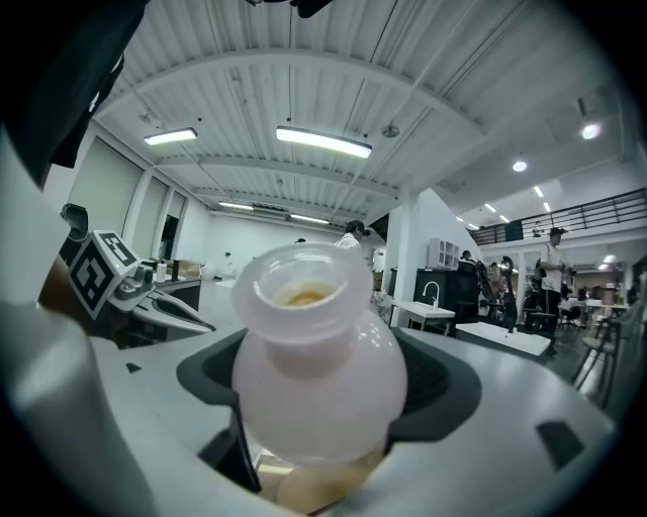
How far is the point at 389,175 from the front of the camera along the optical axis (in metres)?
2.414

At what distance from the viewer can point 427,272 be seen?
2.026 m

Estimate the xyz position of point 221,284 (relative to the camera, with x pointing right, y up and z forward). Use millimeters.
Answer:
(-1639, -467, 2149)

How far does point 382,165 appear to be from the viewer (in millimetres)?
2172

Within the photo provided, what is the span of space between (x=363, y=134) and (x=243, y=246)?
5162 mm

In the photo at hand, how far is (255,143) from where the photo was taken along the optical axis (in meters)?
2.064

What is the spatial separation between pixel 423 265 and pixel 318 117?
343.2 cm

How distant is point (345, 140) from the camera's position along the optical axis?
4.948 ft

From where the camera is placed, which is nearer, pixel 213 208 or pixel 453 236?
pixel 453 236

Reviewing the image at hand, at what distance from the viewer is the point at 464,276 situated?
157.9cm

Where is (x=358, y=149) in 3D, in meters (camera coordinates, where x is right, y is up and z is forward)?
(0.405, 1.261, 1.593)

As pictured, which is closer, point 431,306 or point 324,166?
point 431,306

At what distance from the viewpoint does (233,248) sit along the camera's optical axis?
17.005 ft

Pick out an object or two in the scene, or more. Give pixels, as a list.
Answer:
- container (317, 374)

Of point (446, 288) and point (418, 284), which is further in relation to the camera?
point (418, 284)

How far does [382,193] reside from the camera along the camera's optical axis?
270.3 centimetres

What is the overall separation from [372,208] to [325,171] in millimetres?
1737

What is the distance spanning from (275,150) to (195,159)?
1.835 metres
